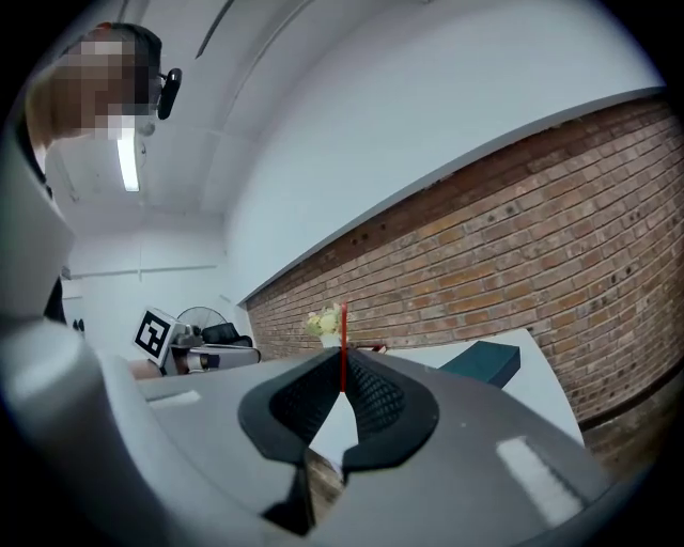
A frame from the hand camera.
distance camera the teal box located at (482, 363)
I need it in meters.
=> 0.309 m
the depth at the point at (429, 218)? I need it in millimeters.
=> 646 mm
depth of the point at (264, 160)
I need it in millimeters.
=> 1343 mm
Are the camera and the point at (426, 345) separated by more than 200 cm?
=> no
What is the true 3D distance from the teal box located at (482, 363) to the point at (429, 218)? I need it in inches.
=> 22.9 in
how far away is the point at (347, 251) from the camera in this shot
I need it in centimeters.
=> 94.8 cm
